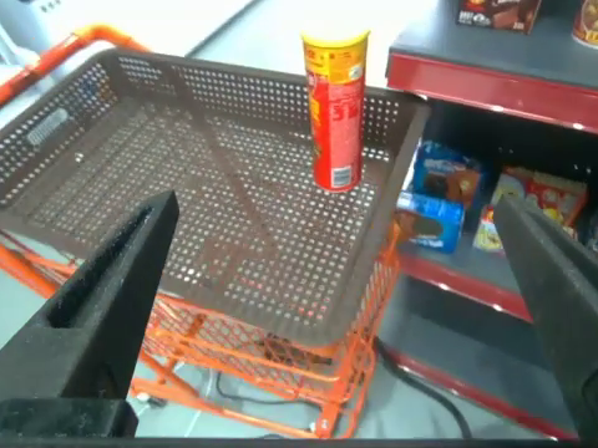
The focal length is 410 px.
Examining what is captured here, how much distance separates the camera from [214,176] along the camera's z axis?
56.7 cm

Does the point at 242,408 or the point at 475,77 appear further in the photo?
the point at 242,408

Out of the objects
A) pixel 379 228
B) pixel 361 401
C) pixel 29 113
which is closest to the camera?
pixel 379 228

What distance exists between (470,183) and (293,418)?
2.421ft

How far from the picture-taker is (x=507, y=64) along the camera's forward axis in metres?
0.452

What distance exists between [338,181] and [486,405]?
0.864m

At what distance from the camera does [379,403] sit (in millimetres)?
1089

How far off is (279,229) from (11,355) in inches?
16.91

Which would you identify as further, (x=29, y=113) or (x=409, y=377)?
(x=409, y=377)

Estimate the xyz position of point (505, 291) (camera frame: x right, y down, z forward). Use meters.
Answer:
(0.380, 0.125, 0.741)

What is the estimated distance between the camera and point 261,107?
2.010ft

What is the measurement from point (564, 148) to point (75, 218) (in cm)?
81.5

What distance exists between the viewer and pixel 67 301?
8.5 centimetres

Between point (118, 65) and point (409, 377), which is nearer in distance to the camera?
point (118, 65)

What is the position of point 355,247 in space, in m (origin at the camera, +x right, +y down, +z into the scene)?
(0.066, 0.027, 0.474)

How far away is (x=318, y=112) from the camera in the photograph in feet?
1.421

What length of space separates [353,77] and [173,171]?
0.303m

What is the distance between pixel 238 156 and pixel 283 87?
11.5cm

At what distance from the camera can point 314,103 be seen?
43.0cm

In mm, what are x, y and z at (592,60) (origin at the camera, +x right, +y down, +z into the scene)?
(322, -180, 441)

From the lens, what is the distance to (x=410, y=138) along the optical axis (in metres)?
0.472

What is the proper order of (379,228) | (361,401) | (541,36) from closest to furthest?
1. (379,228)
2. (541,36)
3. (361,401)

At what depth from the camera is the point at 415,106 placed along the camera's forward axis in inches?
20.15
